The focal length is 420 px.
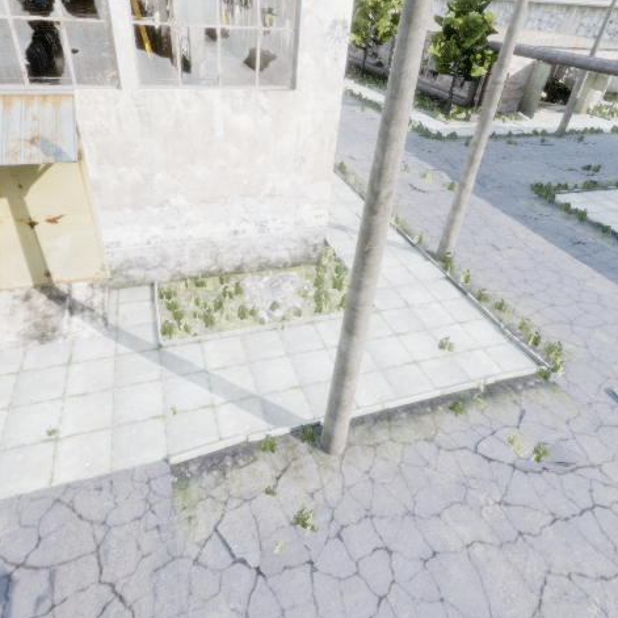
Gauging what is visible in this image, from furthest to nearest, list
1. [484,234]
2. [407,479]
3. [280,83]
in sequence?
[484,234], [280,83], [407,479]

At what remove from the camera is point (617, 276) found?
14.8m

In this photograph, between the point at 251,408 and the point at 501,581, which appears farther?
the point at 251,408

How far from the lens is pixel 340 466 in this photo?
838 centimetres

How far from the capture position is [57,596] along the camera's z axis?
638 cm

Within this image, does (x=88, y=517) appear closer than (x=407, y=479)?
Yes

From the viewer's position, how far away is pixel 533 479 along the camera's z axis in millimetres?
8593

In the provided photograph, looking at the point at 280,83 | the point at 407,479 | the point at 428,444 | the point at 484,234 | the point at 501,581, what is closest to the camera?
the point at 501,581

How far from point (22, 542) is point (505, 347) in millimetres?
11077

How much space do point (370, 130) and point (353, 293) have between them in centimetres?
2400

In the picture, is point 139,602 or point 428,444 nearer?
point 139,602

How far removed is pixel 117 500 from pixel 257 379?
3575 mm

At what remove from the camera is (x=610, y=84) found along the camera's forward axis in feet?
147

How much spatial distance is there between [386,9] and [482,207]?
29.3 meters

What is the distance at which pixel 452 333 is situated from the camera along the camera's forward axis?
11.7 m

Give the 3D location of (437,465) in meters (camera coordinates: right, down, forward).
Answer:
(2.47, 2.98, 8.62)

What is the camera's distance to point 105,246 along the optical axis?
1093 centimetres

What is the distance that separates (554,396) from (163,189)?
10.8 meters

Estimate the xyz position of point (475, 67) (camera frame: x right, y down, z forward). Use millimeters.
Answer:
(11827, -17250, 28787)

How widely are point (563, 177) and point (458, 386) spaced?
18276 millimetres

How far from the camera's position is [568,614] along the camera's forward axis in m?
6.94

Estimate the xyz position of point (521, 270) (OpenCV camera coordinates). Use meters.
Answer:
(7.22, -1.37, 14.56)

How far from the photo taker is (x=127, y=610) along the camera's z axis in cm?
636
